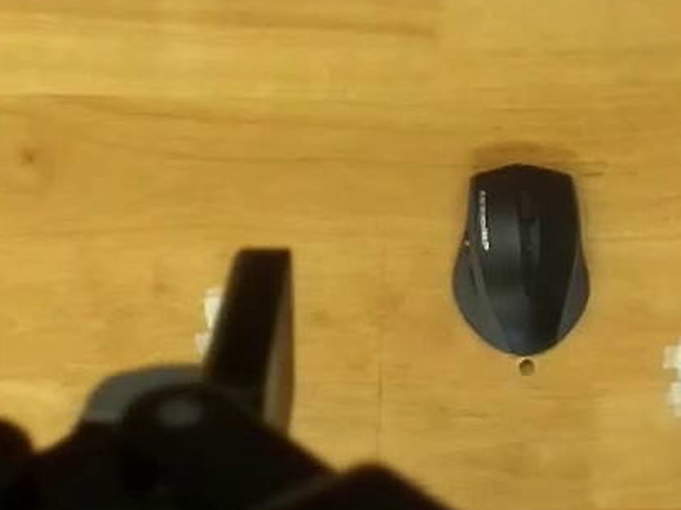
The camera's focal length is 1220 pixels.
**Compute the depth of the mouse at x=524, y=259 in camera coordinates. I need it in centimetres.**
60.7 cm

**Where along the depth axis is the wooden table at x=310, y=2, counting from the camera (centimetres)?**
60.0 cm

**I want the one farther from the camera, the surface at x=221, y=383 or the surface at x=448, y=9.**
The surface at x=448, y=9

